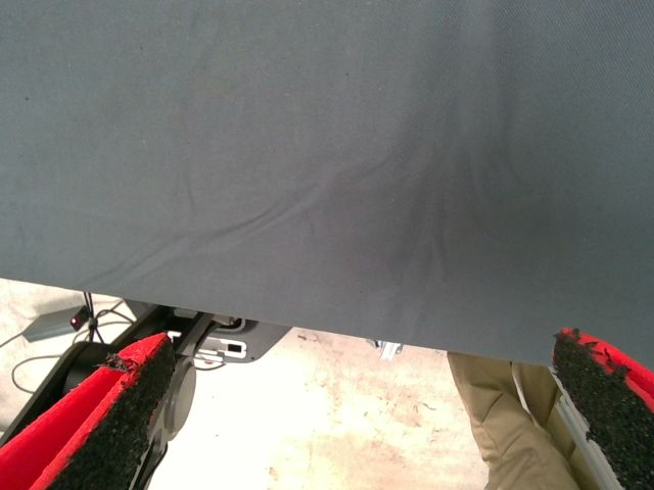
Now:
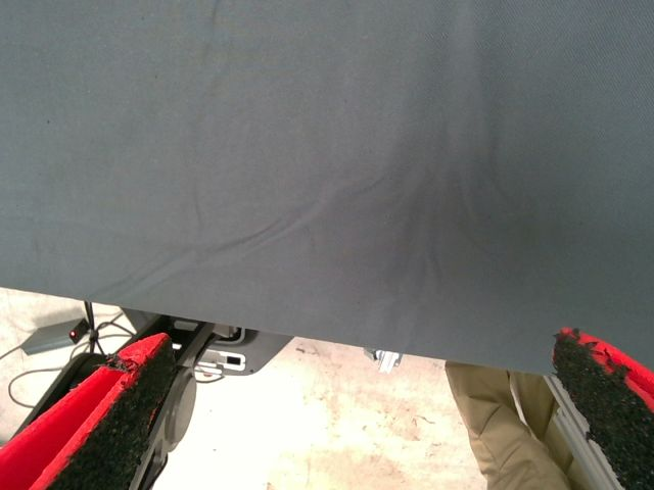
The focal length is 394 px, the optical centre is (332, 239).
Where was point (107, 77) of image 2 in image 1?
[89, 48]
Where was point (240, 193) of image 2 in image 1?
[235, 176]
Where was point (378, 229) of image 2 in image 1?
[382, 214]
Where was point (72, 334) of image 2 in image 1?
[73, 321]
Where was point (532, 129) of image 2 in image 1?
[550, 105]
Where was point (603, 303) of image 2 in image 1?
[619, 293]
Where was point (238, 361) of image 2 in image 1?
[239, 349]
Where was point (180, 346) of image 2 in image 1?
[180, 334]
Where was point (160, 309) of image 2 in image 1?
[154, 299]
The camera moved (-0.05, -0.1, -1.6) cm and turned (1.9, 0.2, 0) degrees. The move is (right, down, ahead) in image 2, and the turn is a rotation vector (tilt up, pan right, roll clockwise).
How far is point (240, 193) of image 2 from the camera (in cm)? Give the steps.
In image 1: (235, 176)
Lens distortion: small
Without the rotation = (235, 176) rotated by (-1.9, -0.2, 0) degrees = (234, 189)
Parallax in x = 234 - 240 = -6 px, too small to triangulate
Depth ≈ 26.8 cm
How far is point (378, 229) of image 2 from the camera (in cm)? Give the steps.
In image 1: (382, 214)
Lens distortion: small
Without the rotation = (382, 214) rotated by (-1.9, -0.2, 0) degrees = (381, 227)
Parallax in x = 381 - 378 = 3 px, too small to triangulate
Depth ≈ 27.6 cm
